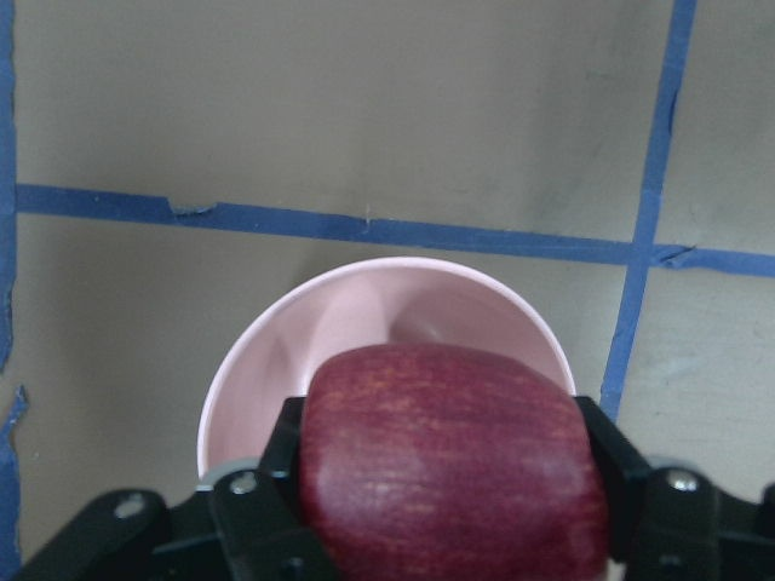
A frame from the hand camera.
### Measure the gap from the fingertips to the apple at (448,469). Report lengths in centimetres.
Estimated at 4.6 cm.

